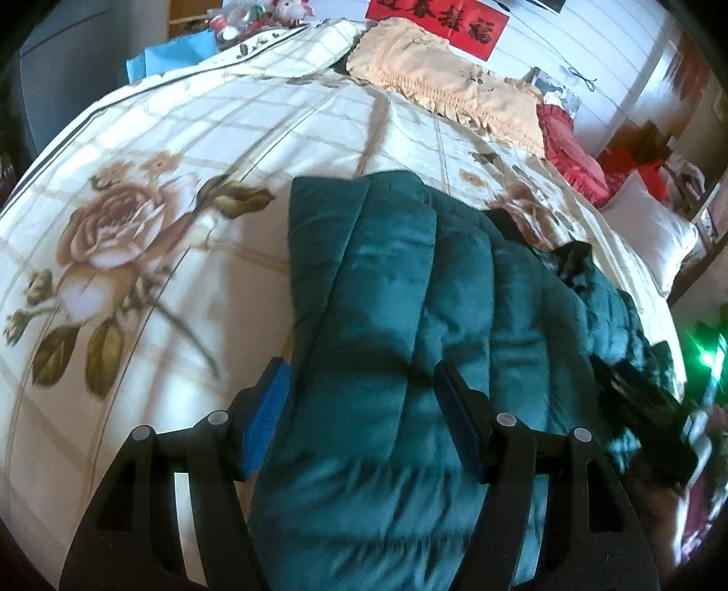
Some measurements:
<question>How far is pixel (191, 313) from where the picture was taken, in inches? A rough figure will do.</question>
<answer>Approximately 6 in.</answer>
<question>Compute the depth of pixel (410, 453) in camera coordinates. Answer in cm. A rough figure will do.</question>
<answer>Approximately 12 cm.</answer>
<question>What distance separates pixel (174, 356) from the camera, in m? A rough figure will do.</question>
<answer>Approximately 0.15 m.</answer>
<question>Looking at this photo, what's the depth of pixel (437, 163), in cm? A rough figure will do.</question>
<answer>Approximately 34 cm.</answer>
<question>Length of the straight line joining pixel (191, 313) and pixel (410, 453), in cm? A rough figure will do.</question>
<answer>Approximately 16 cm.</answer>
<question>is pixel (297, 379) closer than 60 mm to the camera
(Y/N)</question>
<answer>N.</answer>
